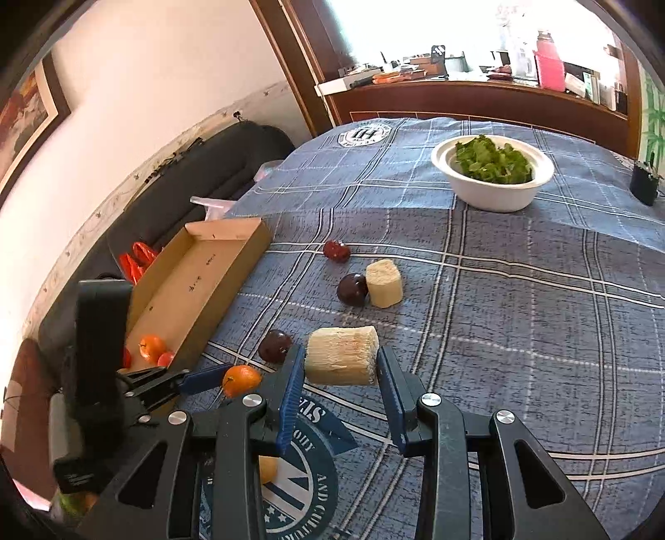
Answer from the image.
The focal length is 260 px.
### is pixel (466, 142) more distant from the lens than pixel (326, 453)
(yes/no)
Yes

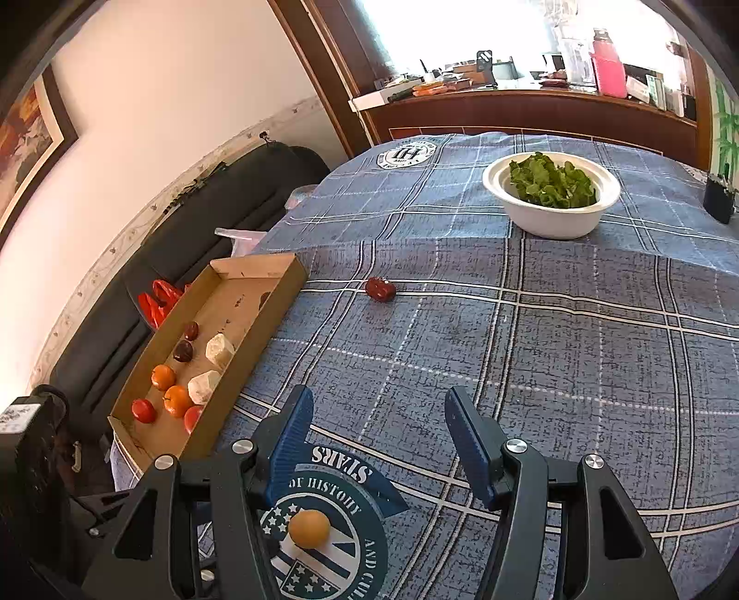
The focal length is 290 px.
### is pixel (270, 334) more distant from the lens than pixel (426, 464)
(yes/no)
Yes

